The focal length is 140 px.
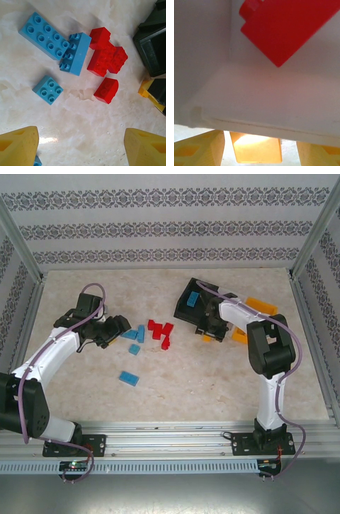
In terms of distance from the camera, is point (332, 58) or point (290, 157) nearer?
point (332, 58)

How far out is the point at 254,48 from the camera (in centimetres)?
8.1

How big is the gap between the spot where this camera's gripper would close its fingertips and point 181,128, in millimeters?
65

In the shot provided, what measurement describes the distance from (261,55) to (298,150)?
6.7 centimetres

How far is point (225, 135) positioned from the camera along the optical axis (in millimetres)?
106

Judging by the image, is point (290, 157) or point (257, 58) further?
point (290, 157)

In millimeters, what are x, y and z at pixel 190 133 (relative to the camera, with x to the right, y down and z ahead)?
(-53, 41, 109)

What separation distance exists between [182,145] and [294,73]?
0.238 feet

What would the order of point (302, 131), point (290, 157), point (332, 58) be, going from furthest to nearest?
1. point (290, 157)
2. point (332, 58)
3. point (302, 131)

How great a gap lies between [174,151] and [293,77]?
2.86 inches

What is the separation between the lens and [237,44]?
0.081m

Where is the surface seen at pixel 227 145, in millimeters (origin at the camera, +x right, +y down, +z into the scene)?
(-23, 50, 109)

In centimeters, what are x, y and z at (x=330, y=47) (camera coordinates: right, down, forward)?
(4.1, -2.0, 7.4)

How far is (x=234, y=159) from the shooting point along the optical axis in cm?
11.3

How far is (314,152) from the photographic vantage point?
0.065 meters

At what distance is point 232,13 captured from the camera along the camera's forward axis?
7.6 centimetres

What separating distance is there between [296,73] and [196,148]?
0.068m

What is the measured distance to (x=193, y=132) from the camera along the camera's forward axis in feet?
0.357

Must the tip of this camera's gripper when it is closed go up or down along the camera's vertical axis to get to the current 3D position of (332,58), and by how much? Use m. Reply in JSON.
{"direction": "up", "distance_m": 0.051}

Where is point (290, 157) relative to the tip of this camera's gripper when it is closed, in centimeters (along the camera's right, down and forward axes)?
(2.4, 2.2, 1.2)

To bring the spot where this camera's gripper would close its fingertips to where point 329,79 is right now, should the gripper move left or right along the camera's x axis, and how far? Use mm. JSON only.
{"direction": "right", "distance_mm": 40}

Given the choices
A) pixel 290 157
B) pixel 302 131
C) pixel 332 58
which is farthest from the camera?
pixel 290 157

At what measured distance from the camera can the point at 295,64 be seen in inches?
3.14

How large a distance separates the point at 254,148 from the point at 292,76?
0.172 ft

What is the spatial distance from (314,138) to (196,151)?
2.12 inches

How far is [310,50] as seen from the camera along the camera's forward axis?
76mm
